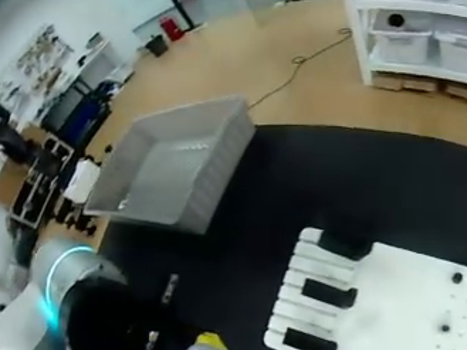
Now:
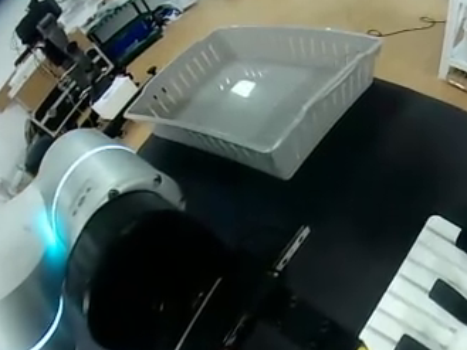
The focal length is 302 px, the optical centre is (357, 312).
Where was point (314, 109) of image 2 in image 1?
[201, 178]
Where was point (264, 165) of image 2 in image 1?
[181, 229]
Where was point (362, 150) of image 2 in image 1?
[251, 193]
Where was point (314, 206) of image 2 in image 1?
[223, 249]
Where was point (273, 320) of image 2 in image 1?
[164, 333]
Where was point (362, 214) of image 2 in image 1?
[255, 245]
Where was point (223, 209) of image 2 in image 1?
[166, 268]
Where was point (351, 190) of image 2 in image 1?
[246, 229]
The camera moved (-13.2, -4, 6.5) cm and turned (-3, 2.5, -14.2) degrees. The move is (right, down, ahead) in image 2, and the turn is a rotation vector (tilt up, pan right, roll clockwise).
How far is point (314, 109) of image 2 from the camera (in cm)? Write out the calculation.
Same point in image 1: (201, 178)
Lens distortion: too large to triangulate
Depth: about 26.2 cm
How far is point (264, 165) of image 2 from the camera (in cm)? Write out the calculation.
Same point in image 1: (181, 229)
Lens distortion: too large to triangulate
Depth: about 29.5 cm
